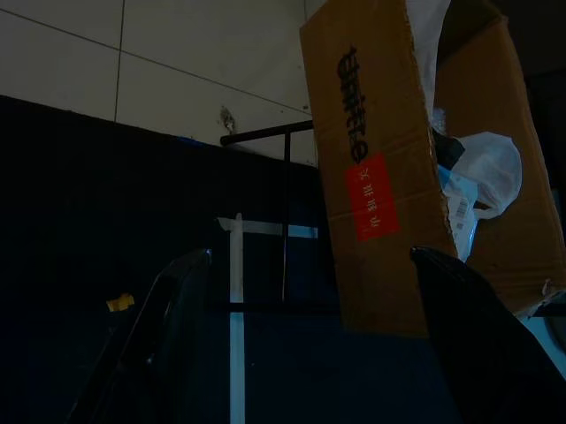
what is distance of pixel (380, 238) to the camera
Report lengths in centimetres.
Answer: 44.5 cm
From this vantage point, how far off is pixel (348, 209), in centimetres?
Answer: 48.9 cm
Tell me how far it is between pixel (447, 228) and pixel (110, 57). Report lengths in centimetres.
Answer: 80.3 cm
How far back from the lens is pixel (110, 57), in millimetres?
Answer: 807 mm
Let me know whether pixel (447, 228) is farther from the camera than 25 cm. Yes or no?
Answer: yes
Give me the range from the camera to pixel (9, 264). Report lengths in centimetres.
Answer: 61.2 cm
